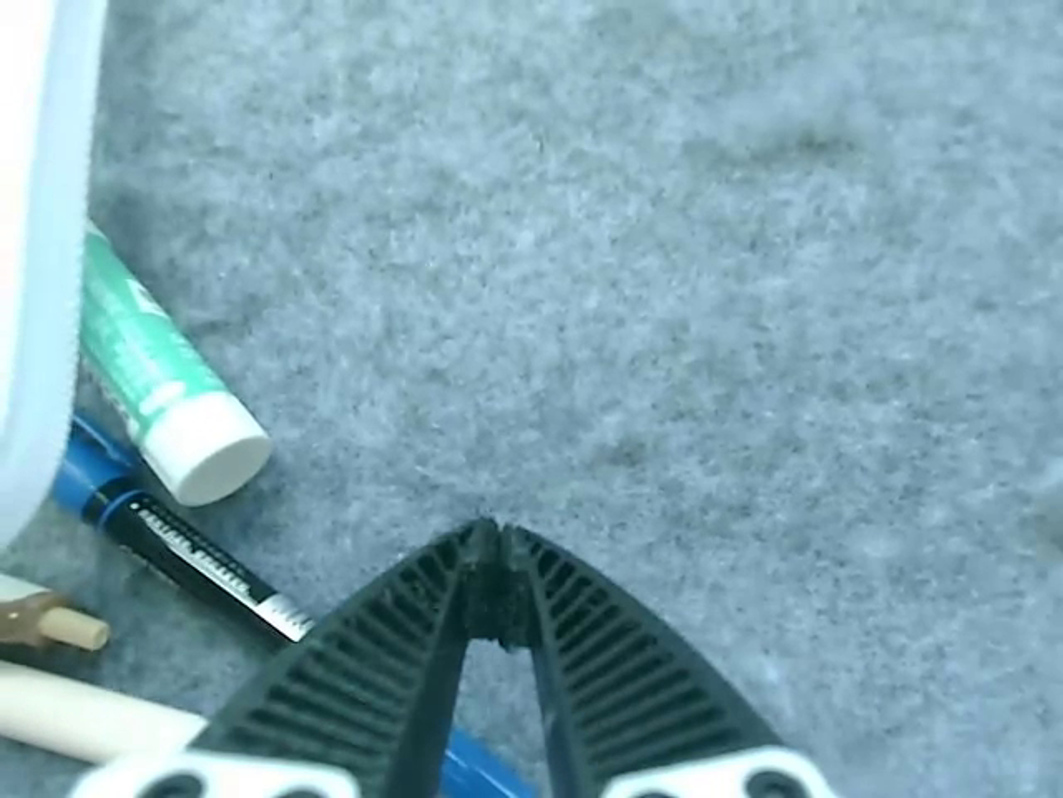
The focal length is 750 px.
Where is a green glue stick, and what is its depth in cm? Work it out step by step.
Pixel: (201, 441)
Endpoints: (111, 399), (185, 338)
Apparent size = √((185 - 111)² + (399 - 338)²) = 96 px
True size ≈ 1.8 cm
Depth = focal length × true size / apparent size = 750 × 1.8 / 96 = 14.1 cm
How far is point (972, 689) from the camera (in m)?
0.129
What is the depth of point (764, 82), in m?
0.157
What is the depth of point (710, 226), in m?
0.151
